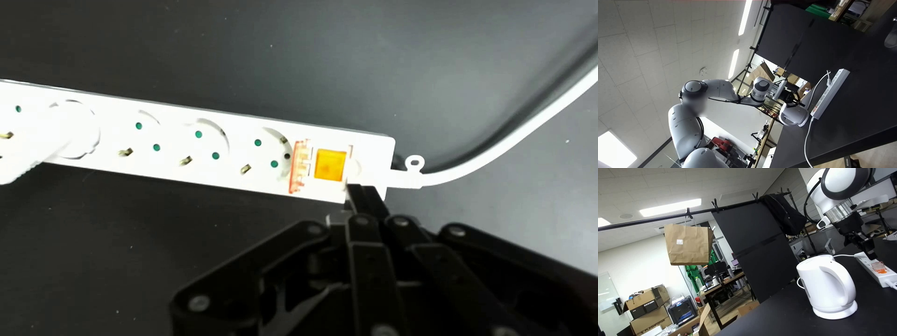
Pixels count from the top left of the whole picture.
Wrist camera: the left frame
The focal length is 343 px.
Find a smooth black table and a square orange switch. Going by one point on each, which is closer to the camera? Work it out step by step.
Smooth black table: at (93, 252), depth ≈ 28.2 cm
Square orange switch: at (330, 165), depth ≈ 23.0 cm
Comparison: 23.0 < 28.2
Closer: square orange switch
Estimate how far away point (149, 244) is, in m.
0.28
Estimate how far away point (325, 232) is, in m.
0.12
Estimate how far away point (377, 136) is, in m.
0.23
